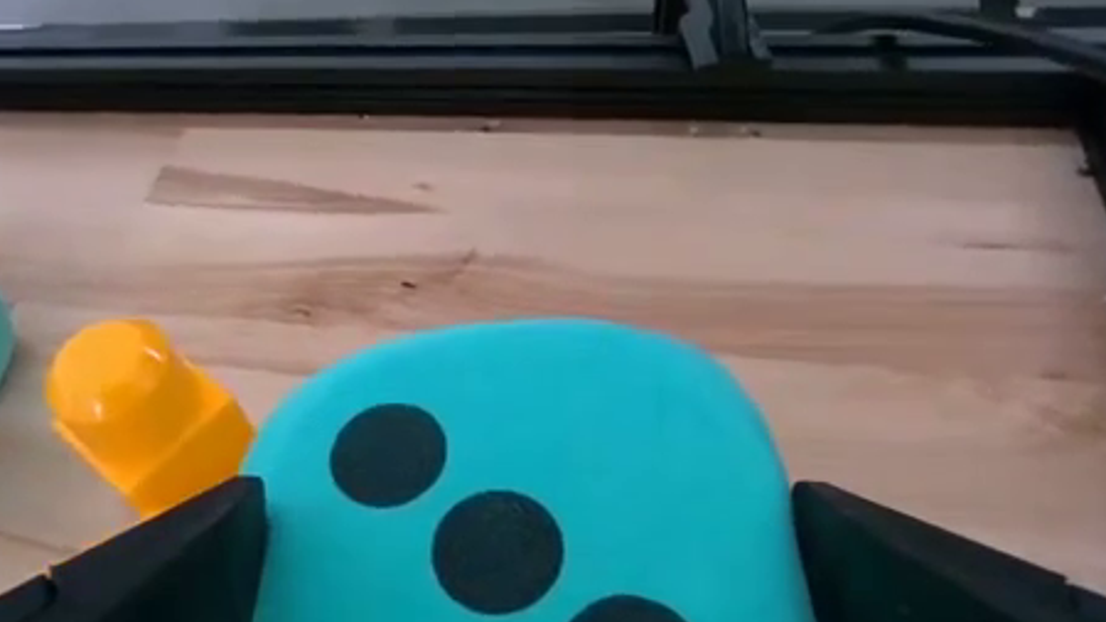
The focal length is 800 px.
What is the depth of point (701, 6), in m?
0.26
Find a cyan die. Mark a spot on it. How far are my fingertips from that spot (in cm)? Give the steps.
Where the fingertips would meet: pixel (531, 512), depth ≈ 10.9 cm
Cyan die: pixel (517, 556), depth ≈ 9.6 cm
Forward = object depth - fingertip depth = 9.6 - 10.9 = -1.3 cm
Right of the fingertips ≈ -0.3 cm
Down from the fingertips ≈ 0.3 cm
Straight-line distance = sqrt(forward^2 + right^2 + down^2) = sqrt((-1.3)^2 + (-0.3)^2 + 0.3^2) = 1.4 cm
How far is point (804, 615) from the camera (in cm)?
9.2
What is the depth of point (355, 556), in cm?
9.9
